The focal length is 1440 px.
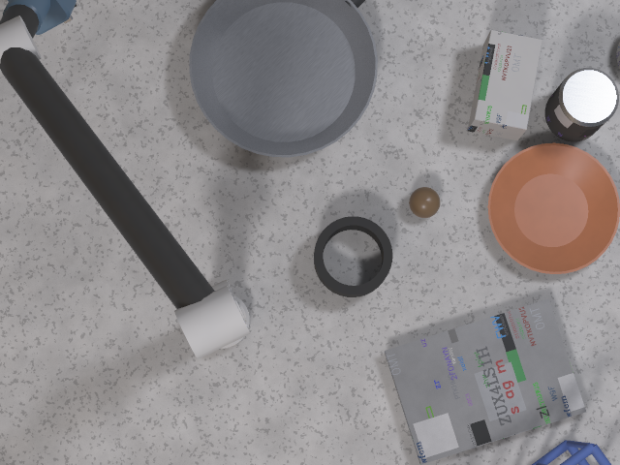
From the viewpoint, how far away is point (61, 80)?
1872 mm

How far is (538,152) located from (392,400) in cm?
36.7

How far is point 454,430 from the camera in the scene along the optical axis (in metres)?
1.800

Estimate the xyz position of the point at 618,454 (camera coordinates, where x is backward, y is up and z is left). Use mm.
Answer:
(-1819, -281, -390)

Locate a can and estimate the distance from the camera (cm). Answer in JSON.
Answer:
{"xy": [581, 105], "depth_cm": 176.0}

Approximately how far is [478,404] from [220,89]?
52.1 centimetres

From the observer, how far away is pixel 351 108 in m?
1.852

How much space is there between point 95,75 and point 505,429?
2.279 feet

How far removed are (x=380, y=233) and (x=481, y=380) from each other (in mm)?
224

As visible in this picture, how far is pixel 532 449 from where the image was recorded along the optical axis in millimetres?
1819

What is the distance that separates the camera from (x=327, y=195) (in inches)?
73.08

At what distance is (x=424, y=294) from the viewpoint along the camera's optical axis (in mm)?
1842

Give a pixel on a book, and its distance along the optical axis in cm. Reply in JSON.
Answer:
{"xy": [484, 382], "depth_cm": 180.7}

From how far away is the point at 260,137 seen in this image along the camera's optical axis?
1.861 m

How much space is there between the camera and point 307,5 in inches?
74.03

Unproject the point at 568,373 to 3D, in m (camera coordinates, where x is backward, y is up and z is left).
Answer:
(-1.809, -0.177, -0.324)
